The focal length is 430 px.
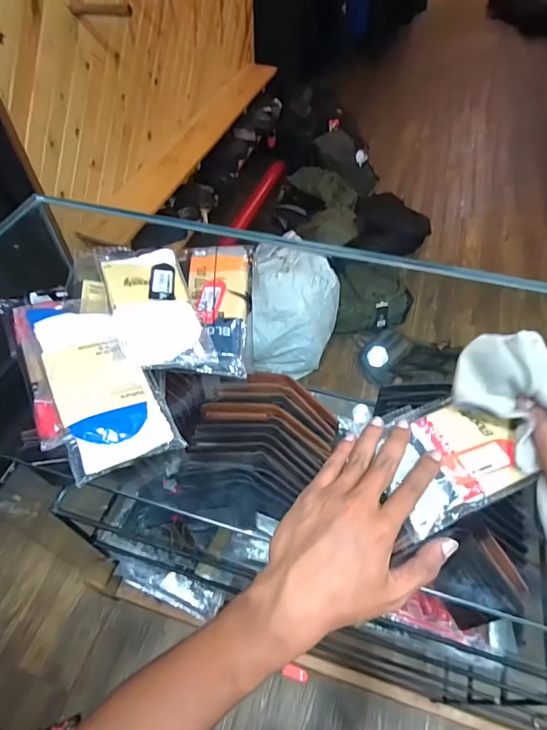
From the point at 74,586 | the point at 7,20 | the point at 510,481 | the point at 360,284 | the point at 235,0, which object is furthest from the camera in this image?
the point at 235,0

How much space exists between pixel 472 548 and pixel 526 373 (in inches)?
8.31

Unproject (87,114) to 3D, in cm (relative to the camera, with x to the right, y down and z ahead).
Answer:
(-61.6, -82.9, 141.5)

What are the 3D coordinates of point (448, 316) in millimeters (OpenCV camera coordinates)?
(819, -225, 2028)

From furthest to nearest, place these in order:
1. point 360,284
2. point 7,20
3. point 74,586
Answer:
point 360,284, point 74,586, point 7,20

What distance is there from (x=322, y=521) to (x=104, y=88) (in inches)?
66.14

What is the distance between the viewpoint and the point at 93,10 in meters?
1.320

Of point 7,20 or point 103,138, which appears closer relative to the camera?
point 7,20

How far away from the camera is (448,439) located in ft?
1.289

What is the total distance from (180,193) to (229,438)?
164.8cm

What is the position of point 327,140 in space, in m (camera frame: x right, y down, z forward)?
(0.279, -1.164, 2.248)

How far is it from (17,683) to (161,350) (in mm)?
1401

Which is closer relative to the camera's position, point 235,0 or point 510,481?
point 510,481

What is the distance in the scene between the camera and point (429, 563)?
0.324 m

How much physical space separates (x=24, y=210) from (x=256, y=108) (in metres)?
2.089

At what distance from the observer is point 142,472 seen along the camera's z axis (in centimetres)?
39.0

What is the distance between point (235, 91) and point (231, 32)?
355 millimetres

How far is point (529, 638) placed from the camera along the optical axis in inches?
30.38

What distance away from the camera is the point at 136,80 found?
1.601 m

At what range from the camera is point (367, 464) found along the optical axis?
0.369 m

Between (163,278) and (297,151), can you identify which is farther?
(297,151)

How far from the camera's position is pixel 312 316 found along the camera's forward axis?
1.713m

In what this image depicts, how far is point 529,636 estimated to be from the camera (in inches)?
30.36
